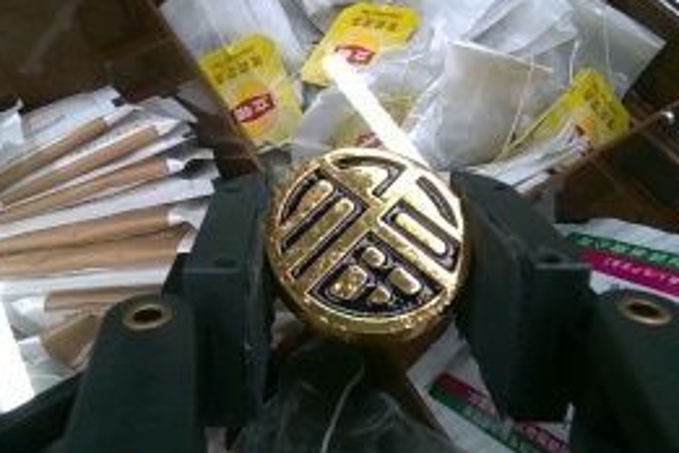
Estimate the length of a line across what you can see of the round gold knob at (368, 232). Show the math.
True span ~ 3.1 cm
Endpoints: (368, 149), (368, 334)
Apparent span = 334 - 149 = 185 px
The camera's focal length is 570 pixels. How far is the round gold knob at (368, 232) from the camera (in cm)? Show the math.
Depth = focal length * true span / apparent span = 570 * 3.1 / 185 = 9.6 cm
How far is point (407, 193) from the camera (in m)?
0.093
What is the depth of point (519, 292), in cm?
7.2
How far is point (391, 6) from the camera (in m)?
0.165
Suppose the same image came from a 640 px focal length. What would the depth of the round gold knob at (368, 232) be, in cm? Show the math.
Depth = focal length * true span / apparent span = 640 * 3.1 / 185 = 10.7 cm
